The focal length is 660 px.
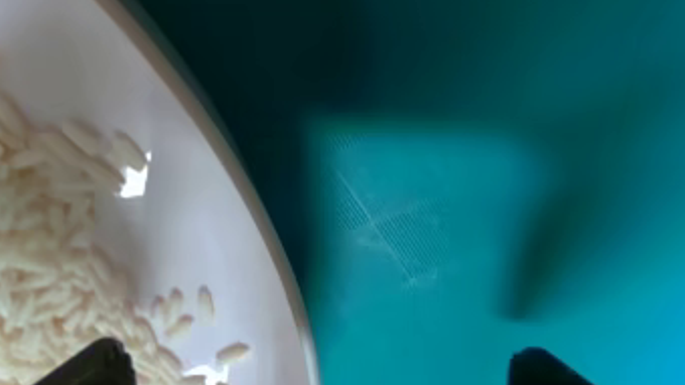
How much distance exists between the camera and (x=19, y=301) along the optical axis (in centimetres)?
9.7

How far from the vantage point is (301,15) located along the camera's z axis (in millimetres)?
82

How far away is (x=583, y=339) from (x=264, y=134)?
6.3cm

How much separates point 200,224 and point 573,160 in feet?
0.17

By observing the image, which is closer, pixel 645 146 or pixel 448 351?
pixel 645 146

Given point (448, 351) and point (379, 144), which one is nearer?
point (379, 144)

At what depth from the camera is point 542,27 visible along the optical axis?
0.08 meters

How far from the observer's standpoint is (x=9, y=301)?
0.10m

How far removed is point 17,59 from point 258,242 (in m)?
0.04

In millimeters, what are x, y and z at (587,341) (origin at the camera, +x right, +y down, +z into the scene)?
(40, 24, 111)

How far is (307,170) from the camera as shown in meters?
0.09

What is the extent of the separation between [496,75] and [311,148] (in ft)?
0.09

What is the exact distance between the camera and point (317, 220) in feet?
0.33

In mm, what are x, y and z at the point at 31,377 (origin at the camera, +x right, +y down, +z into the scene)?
(-51, 30, 107)

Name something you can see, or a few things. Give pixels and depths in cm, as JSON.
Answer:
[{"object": "teal plastic tray", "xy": [683, 142], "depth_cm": 9.0}]

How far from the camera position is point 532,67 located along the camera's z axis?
8.5 cm

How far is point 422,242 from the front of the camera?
3.97 inches

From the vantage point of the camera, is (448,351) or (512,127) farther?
(448,351)
